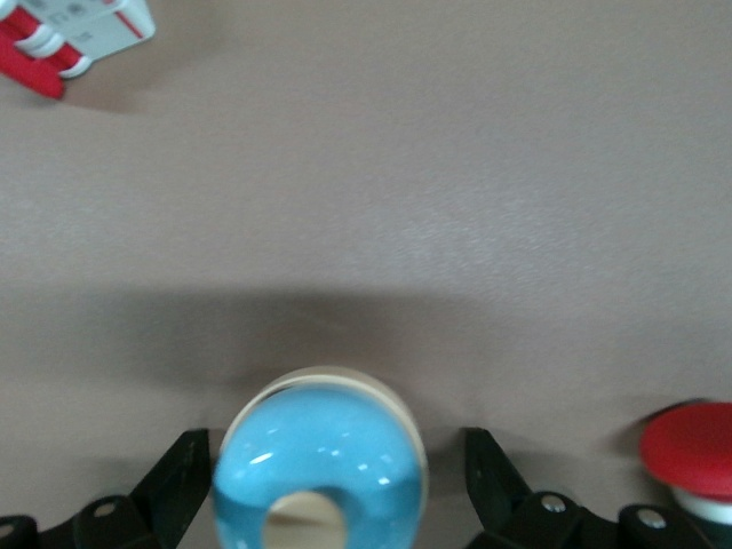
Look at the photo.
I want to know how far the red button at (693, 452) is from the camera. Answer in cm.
Around 11.8 centimetres

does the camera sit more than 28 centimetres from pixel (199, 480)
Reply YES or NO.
NO

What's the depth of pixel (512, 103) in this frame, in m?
Around 0.143 metres

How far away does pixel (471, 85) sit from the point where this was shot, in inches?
Around 5.6 inches

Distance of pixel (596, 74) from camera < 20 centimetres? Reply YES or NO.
YES

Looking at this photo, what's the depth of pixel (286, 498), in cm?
Around 10.8 centimetres

